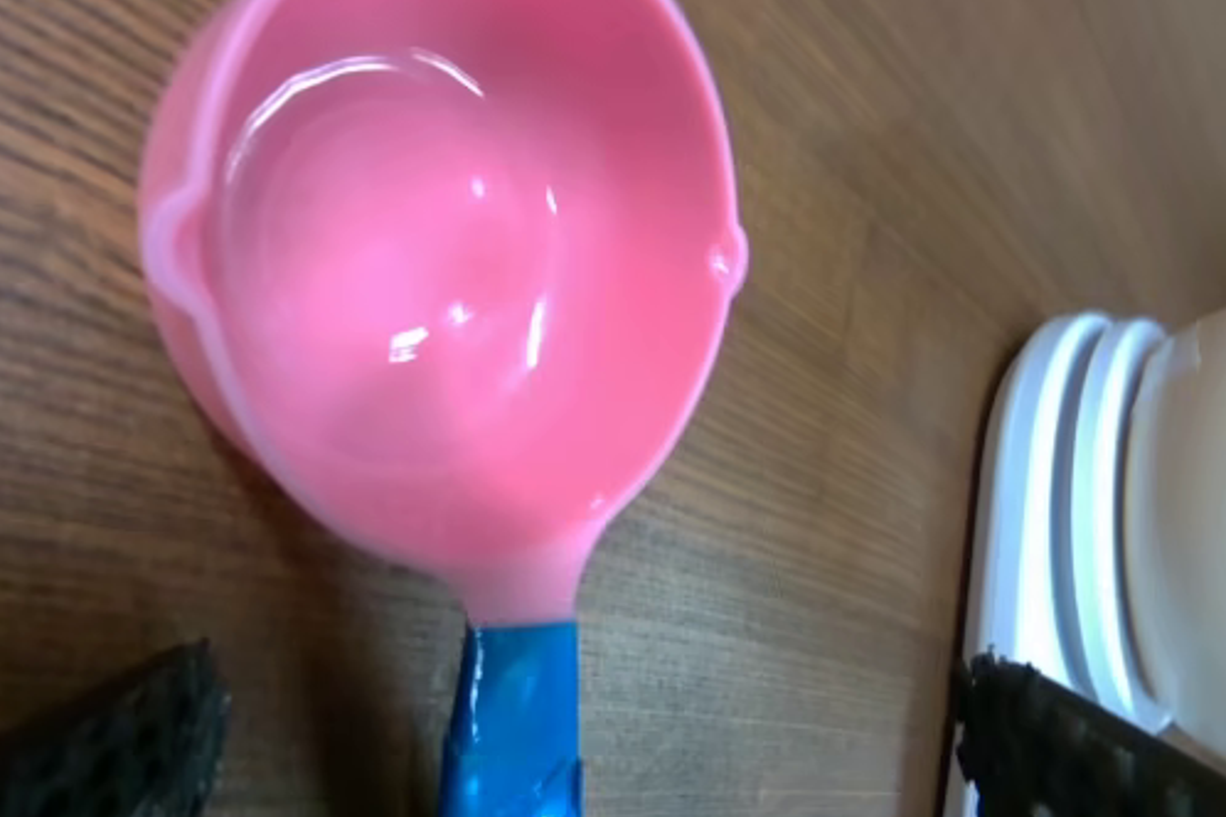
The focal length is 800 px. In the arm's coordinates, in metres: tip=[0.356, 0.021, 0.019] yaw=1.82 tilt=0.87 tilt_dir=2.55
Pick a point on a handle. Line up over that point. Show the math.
Handle: pixel (510, 754)
Where the gripper would land: (572, 686)
Offset right in the picture ≈ -0.008 m
Offset up in the picture ≈ -0.007 m
Picture right, in the arm's axes = (cos(yaw), sin(yaw)) = (cos(1.82), sin(1.82)) = (-0.247, 0.969)
Picture up, in the arm's axes = (-sin(yaw), cos(yaw)) = (-0.969, -0.247)
Move = offset right × picture right + offset up × picture up = -0.008 × (-0.247, 0.969) + (-0.007) × (-0.969, -0.247) = (0.009, -0.006) m
Goal = tip + move = (0.356, 0.021) + (0.009, -0.006) = (0.365, 0.015) m
Length of the move = √(0.009² + (-0.006)²) = 0.011 m
Lined up already (within 0.02 m)? 0.011 < 0.02, so yes
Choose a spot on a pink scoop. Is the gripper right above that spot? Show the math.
Pink scoop: pixel (444, 242)
Where the gripper would land: (572, 686)
Offset right in the picture ≈ -0.007 m
Offset up in the picture ≈ 0.059 m
Picture right, in the arm's axes = (cos(yaw), sin(yaw)) = (cos(1.82), sin(1.82)) = (-0.247, 0.969)
Picture up, in the arm's axes = (-sin(yaw), cos(yaw)) = (-0.969, -0.247)
Move = offset right × picture right + offset up × picture up = -0.007 × (-0.247, 0.969) + 0.059 × (-0.969, -0.247) = (-0.055, -0.021) m
Goal = tip + move = (0.356, 0.021) + (-0.055, -0.021) = (0.301, 0.000) m
Length of the move = √((-0.055)² + (-0.021)²) = 0.059 m
Lined up (within 0.02 m)? 0.059 ≥ 0.02, so no
